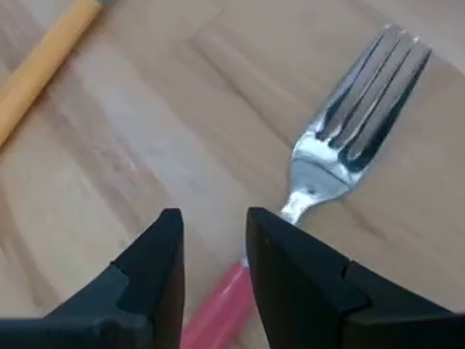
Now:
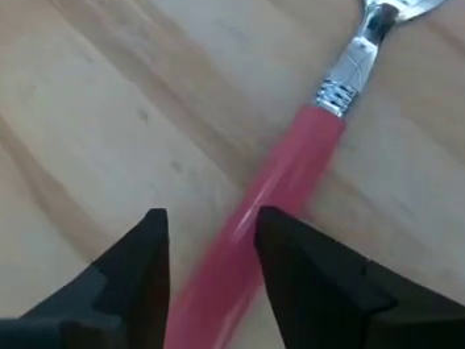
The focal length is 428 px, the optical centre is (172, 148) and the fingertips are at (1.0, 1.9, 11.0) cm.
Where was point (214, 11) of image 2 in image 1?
[184, 170]
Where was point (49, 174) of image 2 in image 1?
[45, 279]
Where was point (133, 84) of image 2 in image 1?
[117, 218]
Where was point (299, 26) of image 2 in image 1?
[245, 189]
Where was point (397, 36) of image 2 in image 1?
[316, 207]
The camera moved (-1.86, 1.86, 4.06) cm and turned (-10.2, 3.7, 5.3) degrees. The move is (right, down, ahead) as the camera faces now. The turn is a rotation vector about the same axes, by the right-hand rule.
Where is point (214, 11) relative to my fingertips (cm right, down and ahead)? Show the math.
Same point in image 1: (184, 170)
Lens distortion: small
With the camera's turn undone = (184, 170) rotated by (10.2, -3.7, -5.3) degrees = (155, 94)
Parallax in y = 94 - 11 = 83 px
Pixels from centre = 94 - 148 = -54 px
Depth = (focal length * move down - pixels from centre * move ahead) / parallax = (428 * 1.86 - (-54) * 4.06) / 83 = (796.08 - (-219.24)) / 83 = 1015.32 / 83 = 12.2 cm
Right of the camera = (x - centre x) * depth / focal length = (214 - 172) * 12.2 / 428 = 1.2 cm
Down from the camera = (y - centre y) * depth / focal length = (11 - 148) * 12.2 / 428 = -3.9 cm
Offset = (right, down, depth) - fingertips = (1.2, -3.9, 12.2) - (1.0, 1.9, 11.0) = (0.2, -5.8, 1.2) cm
Between the fingers? no
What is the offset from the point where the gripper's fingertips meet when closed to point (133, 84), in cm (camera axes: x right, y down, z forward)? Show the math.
Same point in image 1: (117, 218)
Lens distortion: small
With the camera's turn undone = (117, 218) rotated by (10.2, -3.7, -5.3) degrees = (93, 148)
Parallax in y = 148 - 84 = 64 px
Pixels from centre = 148 - 148 = 0 px
Depth = (focal length * move down - pixels from centre * move ahead) / parallax = (428 * 1.86 - 0 * 4.06) / 64 = (796.08 - 0) / 64 = 796.08 / 64 = 12.4 cm
Right of the camera = (x - centre x) * depth / focal length = (133 - 172) * 12.4 / 428 = -1.1 cm
Down from the camera = (y - centre y) * depth / focal length = (84 - 148) * 12.4 / 428 = -1.9 cm
Offset = (right, down, depth) - fingertips = (-1.1, -1.9, 12.4) - (1.0, 1.9, 11.0) = (-2.1, -3.8, 1.4) cm
Between the fingers? no
